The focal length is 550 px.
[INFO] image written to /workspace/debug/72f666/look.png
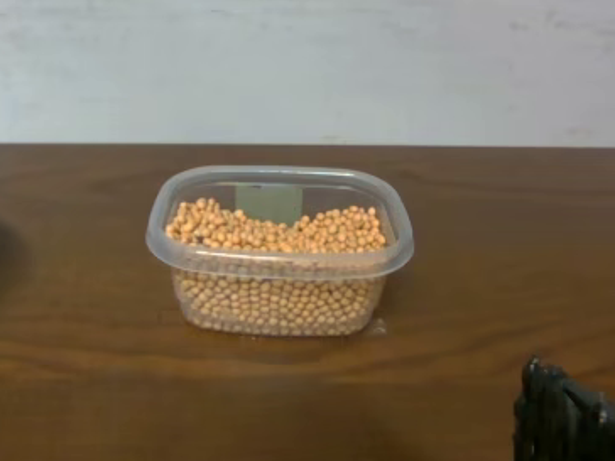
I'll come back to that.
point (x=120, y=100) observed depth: 56.5 centimeters.
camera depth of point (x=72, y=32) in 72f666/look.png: 52.2 centimeters.
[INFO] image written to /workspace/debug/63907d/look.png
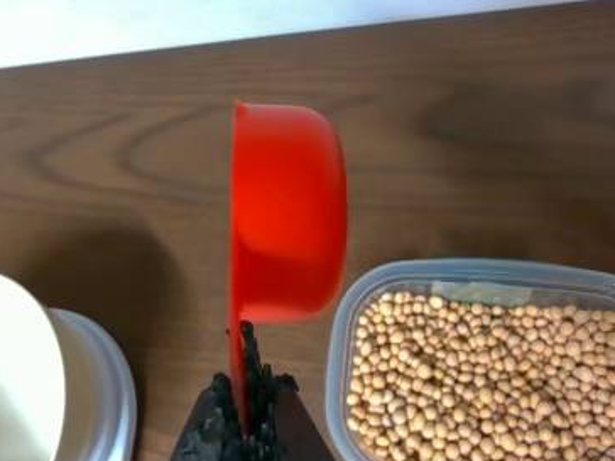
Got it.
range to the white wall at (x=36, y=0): 41.5 centimeters.
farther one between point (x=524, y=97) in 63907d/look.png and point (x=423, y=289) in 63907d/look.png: Point (x=524, y=97) in 63907d/look.png.
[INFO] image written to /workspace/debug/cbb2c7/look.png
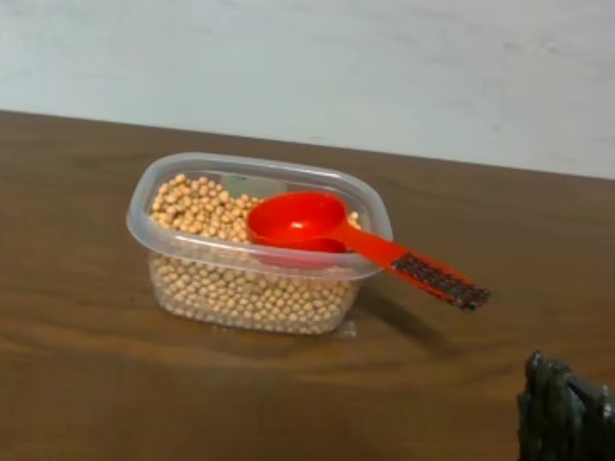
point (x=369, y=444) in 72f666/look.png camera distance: 28.6 centimeters.
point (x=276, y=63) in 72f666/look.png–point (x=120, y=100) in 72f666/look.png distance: 16.9 centimeters.
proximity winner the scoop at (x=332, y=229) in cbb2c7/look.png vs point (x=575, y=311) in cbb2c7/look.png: The scoop at (x=332, y=229) in cbb2c7/look.png.
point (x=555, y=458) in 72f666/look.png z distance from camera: 8.3 centimeters.
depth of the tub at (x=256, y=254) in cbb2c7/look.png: 29.8 centimeters.
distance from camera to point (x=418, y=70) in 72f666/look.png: 58.7 centimeters.
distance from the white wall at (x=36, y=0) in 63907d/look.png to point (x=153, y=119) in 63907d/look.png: 13.1 centimeters.
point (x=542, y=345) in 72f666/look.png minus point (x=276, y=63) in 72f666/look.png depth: -20.4 centimeters.
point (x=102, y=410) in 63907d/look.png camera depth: 32.7 centimeters.
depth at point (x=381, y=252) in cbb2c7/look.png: 30.7 centimeters.
